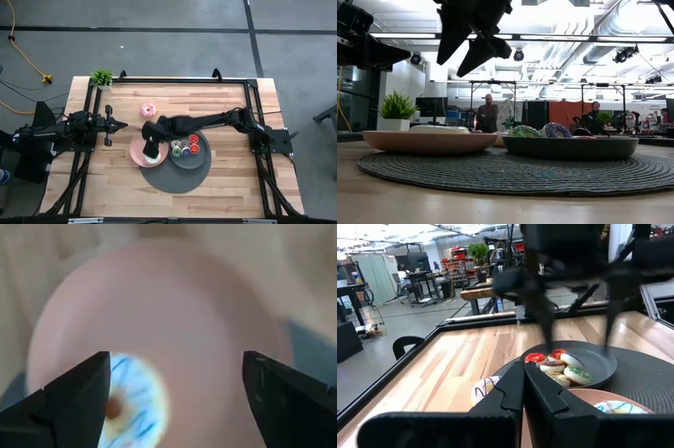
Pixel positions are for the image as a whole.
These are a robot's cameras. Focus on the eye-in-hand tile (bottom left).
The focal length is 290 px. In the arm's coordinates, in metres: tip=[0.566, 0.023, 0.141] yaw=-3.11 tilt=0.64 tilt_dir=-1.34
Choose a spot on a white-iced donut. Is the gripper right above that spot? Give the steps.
White-iced donut: pixel (125, 410)
Spot straight below the gripper: (188, 378)
Gap right in the picture ~ -0.043 m
Gap up in the picture ~ -0.024 m
Picture right, in the arm's axes = (cos(yaw), sin(yaw)) = (cos(-3.11), sin(-3.11)) = (-1.000, -0.032)
Picture up, in the arm's axes = (-sin(yaw), cos(yaw)) = (0.032, -1.000)
Move = gap right * picture right + gap up * picture up = -0.043 * (-1.000, -0.032) + (-0.024) * (0.032, -1.000) = (0.042, 0.025) m
New position = tip + move = (0.566, 0.023) + (0.042, 0.025) = (0.608, 0.048) m
Distance to move = sqrt(0.042**2 + 0.025**2) = 0.049 m
Lined up (within 0.02 m)? 0.049 >= 0.02, so no
